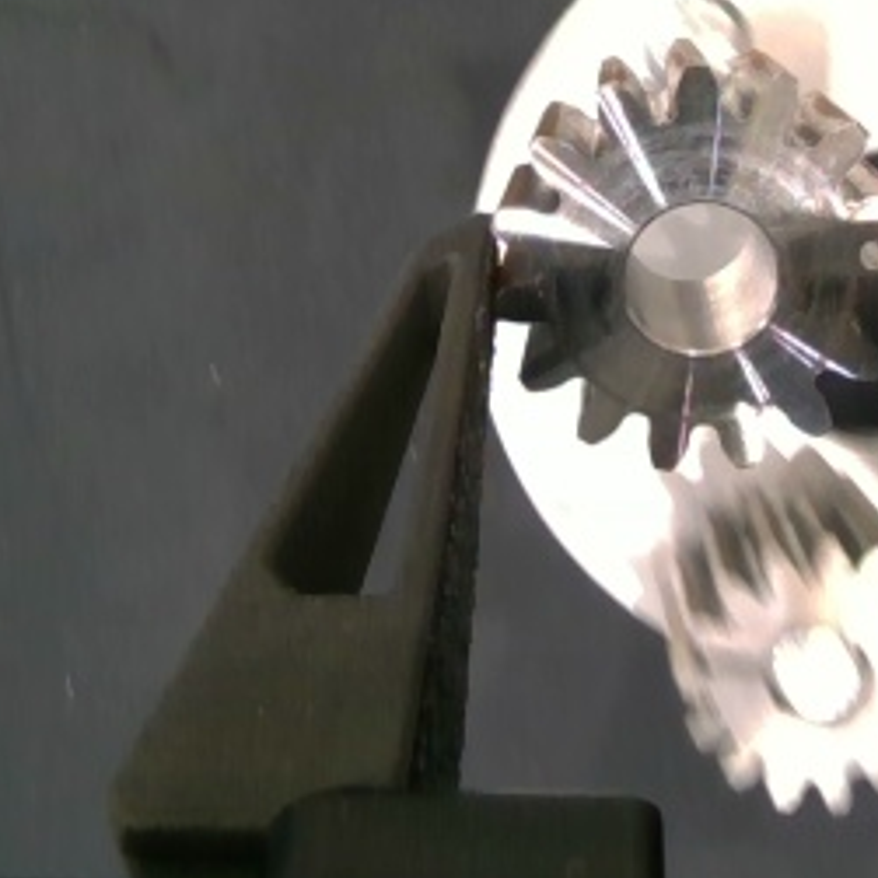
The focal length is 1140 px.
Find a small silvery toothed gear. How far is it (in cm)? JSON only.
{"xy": [799, 596], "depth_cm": 16.6}
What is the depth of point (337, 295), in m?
0.188
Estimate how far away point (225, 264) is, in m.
0.187
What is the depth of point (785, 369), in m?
0.116
